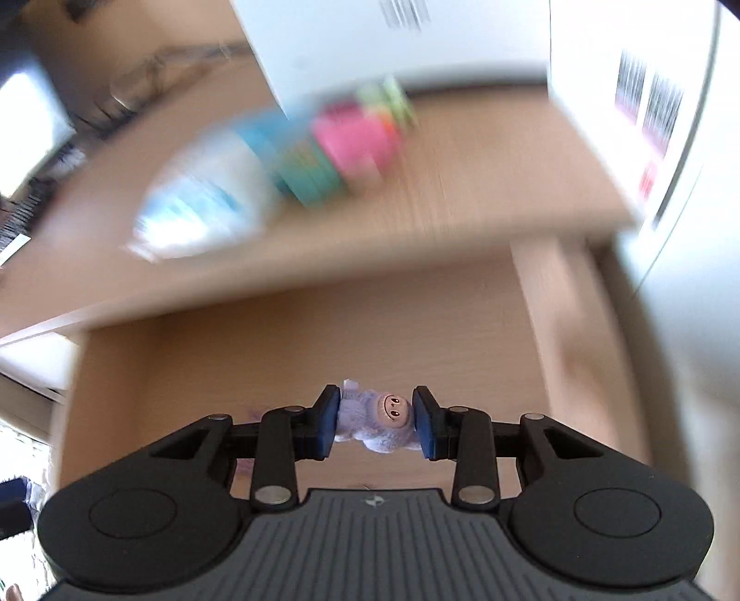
Please tell me the depth of the surface at column 195, row 324 as seen from the camera. [inches] Round it. Format: JSON
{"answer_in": 12}
Check which of the surface at column 143, row 99 and the surface at column 261, row 391 is farther from the camera. Format: JSON
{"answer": "surface at column 143, row 99"}
Estimate how far from the lens the surface at column 551, row 429 is. [inches] Round it. Format: JSON
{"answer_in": 3}
Using depth, how far is the surface at column 195, row 324 from the surface at column 143, row 99, in inches? Round it. Format: JSON
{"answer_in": 20}
